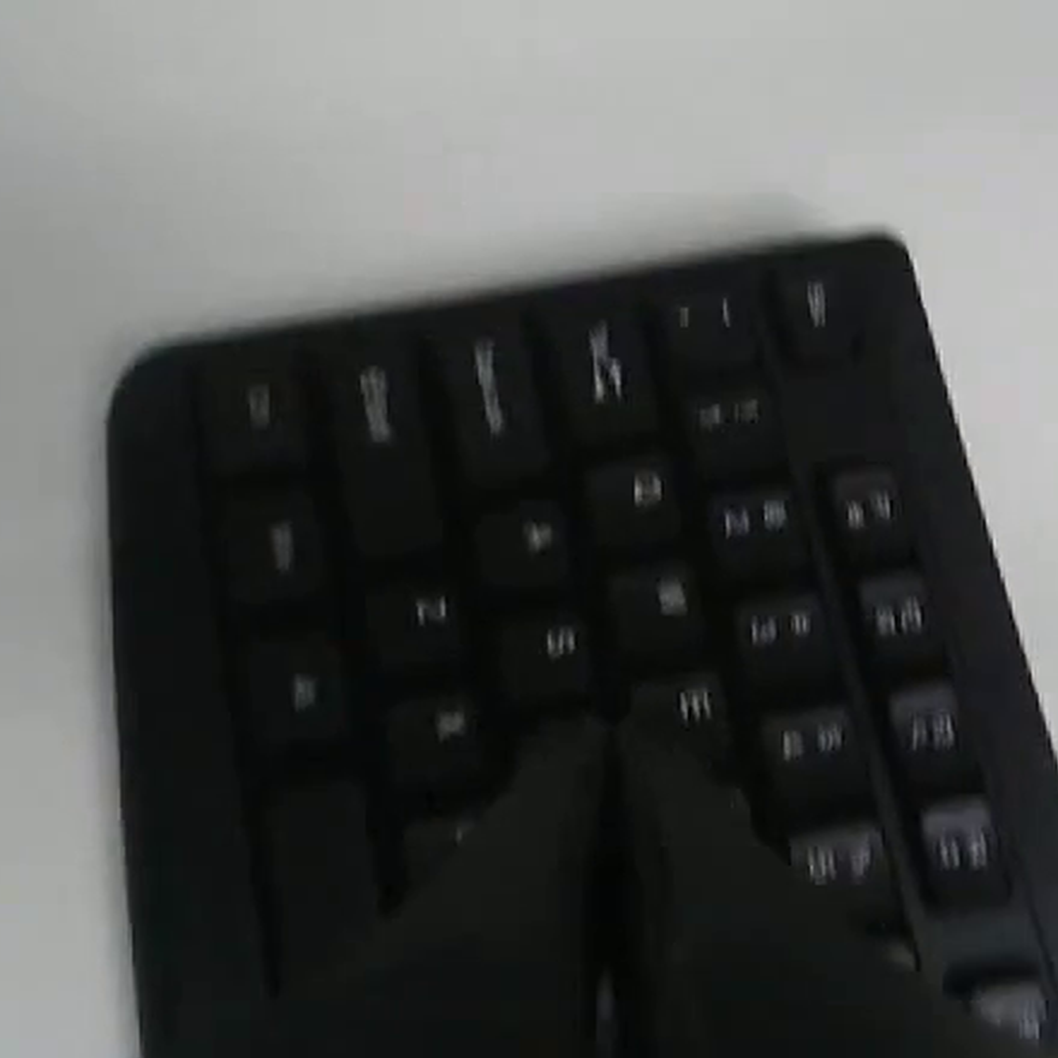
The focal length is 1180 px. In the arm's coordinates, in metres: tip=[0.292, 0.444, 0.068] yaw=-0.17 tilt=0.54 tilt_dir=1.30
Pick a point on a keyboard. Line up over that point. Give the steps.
Keyboard: at (412, 535)
Where the gripper would land: (565, 813)
Offset right in the picture ≈ -0.027 m
Offset up in the picture ≈ 0.043 m
Picture right, in the arm's axes = (cos(yaw), sin(yaw)) = (cos(-0.17), sin(-0.17)) = (0.986, -0.169)
Picture up, in the arm's axes = (-sin(yaw), cos(yaw)) = (0.169, 0.986)
Move = offset right × picture right + offset up × picture up = -0.027 × (0.986, -0.169) + 0.043 × (0.169, 0.986) = (-0.019, 0.047) m
New position = tip + move = (0.292, 0.444) + (-0.019, 0.047) = (0.273, 0.491) m
Distance to move = √((-0.019)² + 0.047²) = 0.051 m
Lined up already (within 0.02 m)? 0.051 ≥ 0.02, so no
